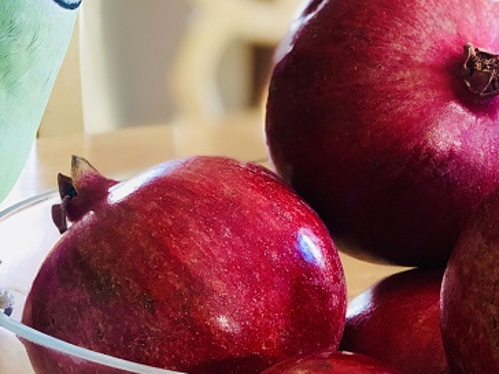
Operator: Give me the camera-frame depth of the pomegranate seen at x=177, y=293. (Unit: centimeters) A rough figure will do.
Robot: 53 cm.
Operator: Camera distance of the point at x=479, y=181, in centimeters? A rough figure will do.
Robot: 60 cm.
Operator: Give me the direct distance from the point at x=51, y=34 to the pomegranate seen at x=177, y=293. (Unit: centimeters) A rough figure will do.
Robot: 10 cm.
